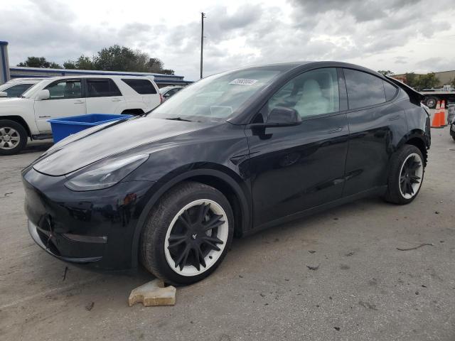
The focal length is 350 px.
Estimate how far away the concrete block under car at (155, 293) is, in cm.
230.9
